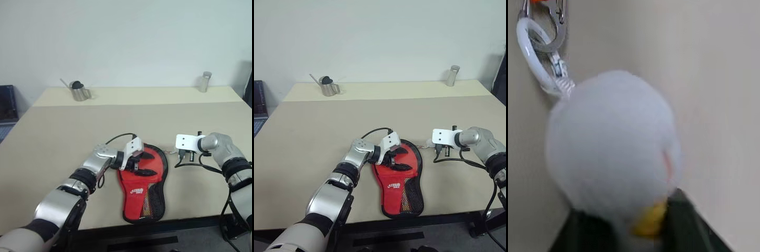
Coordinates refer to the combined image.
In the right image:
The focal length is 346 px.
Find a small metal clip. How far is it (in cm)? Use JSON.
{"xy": [548, 8], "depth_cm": 10.3}
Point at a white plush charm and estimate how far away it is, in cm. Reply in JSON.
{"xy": [612, 142], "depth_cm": 7.2}
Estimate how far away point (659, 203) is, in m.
0.073
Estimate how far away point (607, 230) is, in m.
0.071
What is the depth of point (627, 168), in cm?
7.1
